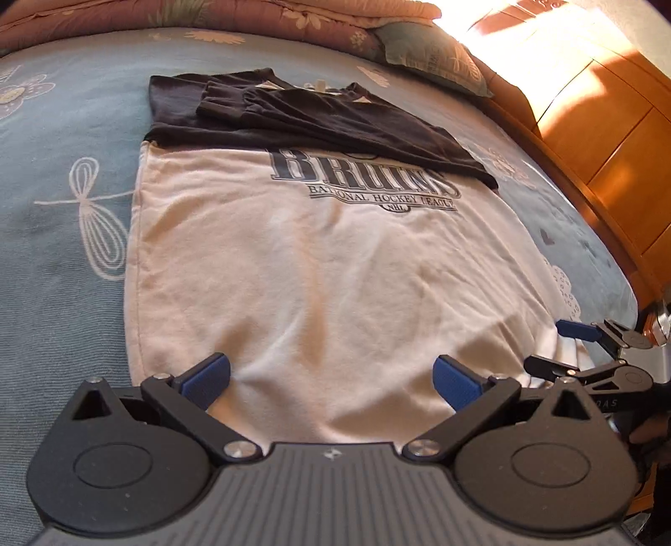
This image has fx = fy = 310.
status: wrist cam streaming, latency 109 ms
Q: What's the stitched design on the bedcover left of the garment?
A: It's a pale outlined dragonfly-like shape with looped lines.
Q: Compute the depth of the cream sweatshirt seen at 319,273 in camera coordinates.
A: 207 millimetres, roughly.
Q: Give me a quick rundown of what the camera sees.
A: A cream and dark-coloured top is laid out on a bed with a blue embroidered cover. Black gripper jaws with blue pads are in the foreground, with another gripper at the right. A wooden bed panel and a small cushion are toward the back.
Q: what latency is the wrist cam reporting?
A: The wrist cam is reporting a latency of 109 ms.
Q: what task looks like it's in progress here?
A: Folding a garment on a bed
